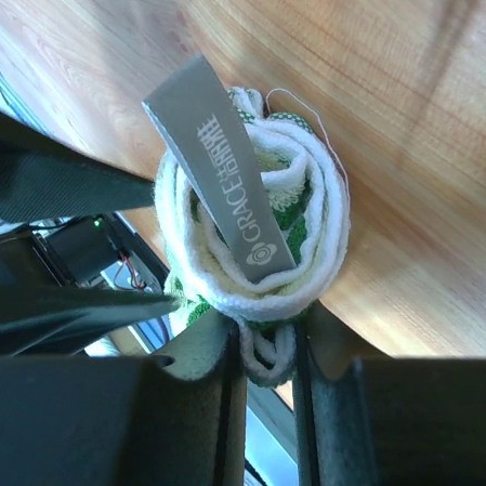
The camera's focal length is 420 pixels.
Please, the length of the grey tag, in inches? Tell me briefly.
It measures roughly 1.9 inches.
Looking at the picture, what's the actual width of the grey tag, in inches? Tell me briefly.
The grey tag: about 0.6 inches.
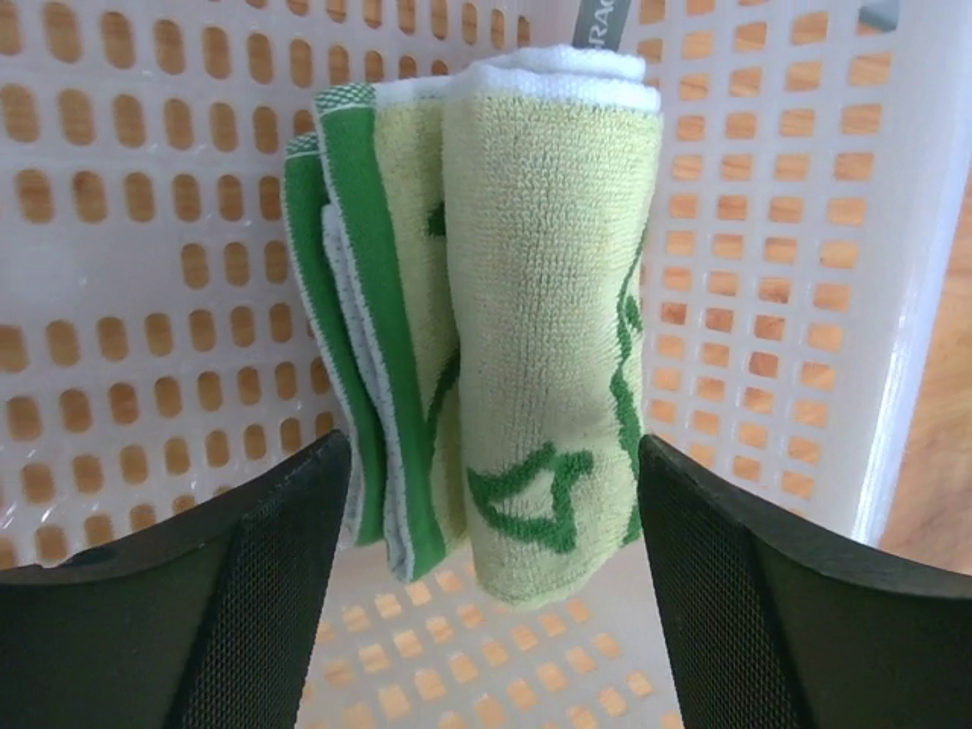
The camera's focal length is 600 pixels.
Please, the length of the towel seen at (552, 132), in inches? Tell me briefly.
It measures roughly 5.3 inches.
